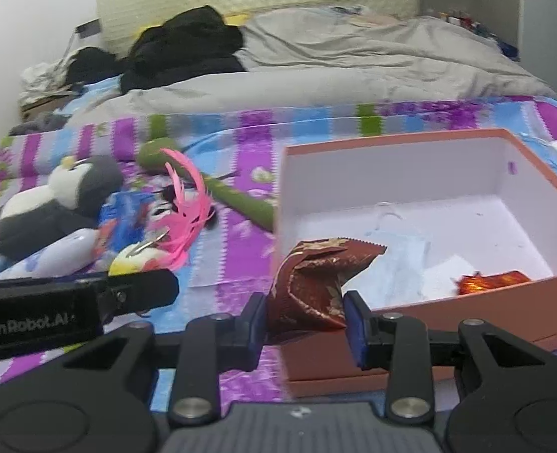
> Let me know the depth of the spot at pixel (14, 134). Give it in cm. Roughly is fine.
88 cm
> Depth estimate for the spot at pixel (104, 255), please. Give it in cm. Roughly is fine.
51 cm
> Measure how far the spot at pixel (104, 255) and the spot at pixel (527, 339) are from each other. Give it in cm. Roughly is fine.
54 cm
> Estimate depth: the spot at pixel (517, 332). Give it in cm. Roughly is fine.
28 cm
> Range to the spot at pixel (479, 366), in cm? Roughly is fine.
7 cm
